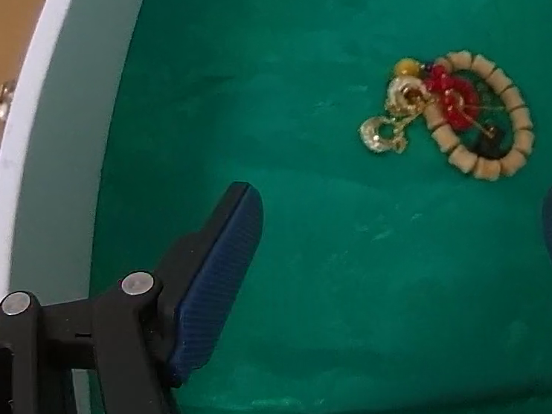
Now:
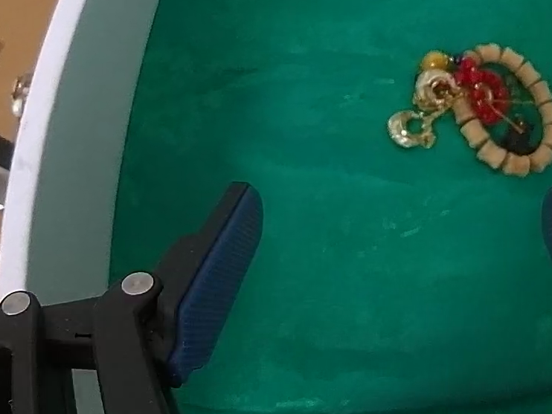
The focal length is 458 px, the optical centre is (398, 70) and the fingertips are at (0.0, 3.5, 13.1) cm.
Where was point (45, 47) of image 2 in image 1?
[29, 53]
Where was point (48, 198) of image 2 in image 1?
[32, 201]
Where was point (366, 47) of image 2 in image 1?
[339, 55]
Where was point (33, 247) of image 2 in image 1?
[16, 249]
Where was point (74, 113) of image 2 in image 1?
[57, 118]
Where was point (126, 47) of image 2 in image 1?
[107, 54]
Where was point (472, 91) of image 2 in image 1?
[443, 97]
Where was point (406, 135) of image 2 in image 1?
[378, 140]
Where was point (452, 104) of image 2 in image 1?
[423, 110]
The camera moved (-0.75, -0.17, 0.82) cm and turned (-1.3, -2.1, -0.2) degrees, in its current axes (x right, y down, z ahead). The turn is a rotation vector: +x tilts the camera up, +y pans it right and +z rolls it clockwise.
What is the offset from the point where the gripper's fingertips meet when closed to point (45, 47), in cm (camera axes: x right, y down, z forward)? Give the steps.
Same point in image 1: (29, 53)
Lens distortion: too large to triangulate
Depth ≈ 15.4 cm
Right of the camera ≈ -15.2 cm
Down from the camera ≈ -1.0 cm
Offset = (right, down, depth) − fingertips = (-15.2, -1.0, 15.4) − (0.0, 3.5, 13.1) = (-15.2, -4.5, 2.3) cm
Between the fingers? no
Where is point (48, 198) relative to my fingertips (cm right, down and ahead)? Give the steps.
Same point in image 1: (32, 201)
Lens distortion: too large to triangulate
Depth ≈ 14.1 cm
Right of the camera ≈ -14.2 cm
Down from the camera ≈ 5.2 cm
Offset = (right, down, depth) − fingertips = (-14.2, 5.2, 14.1) − (0.0, 3.5, 13.1) = (-14.2, 1.7, 1.0) cm
Between the fingers? no
